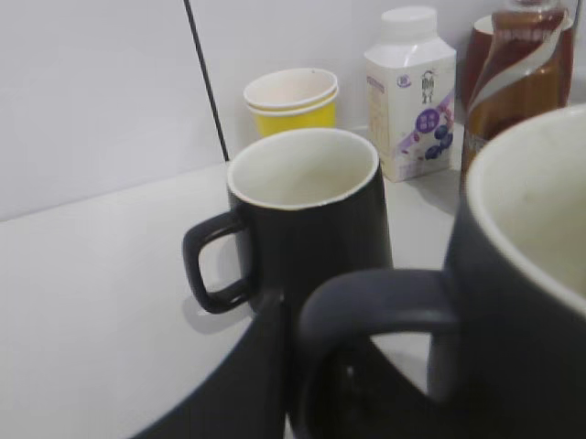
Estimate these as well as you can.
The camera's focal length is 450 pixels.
Q1. What distance separates the white milk bottle near (412,92) from the camera (inches)? Use a full sentence.
A1. Measured from the camera, the white milk bottle near (412,92) is 13.0 in away.

Q2. closer one? the spot at pixel (196,292) / the spot at pixel (429,297)
Use a full sentence.
A2. From the camera's viewpoint, the closer of the spot at pixel (196,292) and the spot at pixel (429,297) is the spot at pixel (429,297).

Q3. Can you tell how far the spot at pixel (16,79) is from the camera (inches)? Use a full sentence.
A3. The range from the camera to the spot at pixel (16,79) is 13.5 in.

Q4. Is the spot at pixel (231,272) nearer the camera than the spot at pixel (202,146), or is it the reverse? Use a full sentence.
A4. Between the spot at pixel (202,146) and the spot at pixel (231,272), the nearer to the camera turns out to be the spot at pixel (231,272).

Q5. Checking: how far is the spot at pixel (228,64) from my camera right now (inches)? Use a full sentence.
A5. Measured from the camera, the spot at pixel (228,64) is 15.4 in away.

Q6. Please give distance of the white milk bottle near (412,92) from the spot at pixel (429,297). In inches, please. Use a full sentence.
A6. Measured point to point, the white milk bottle near (412,92) and the spot at pixel (429,297) are 10.9 in apart.

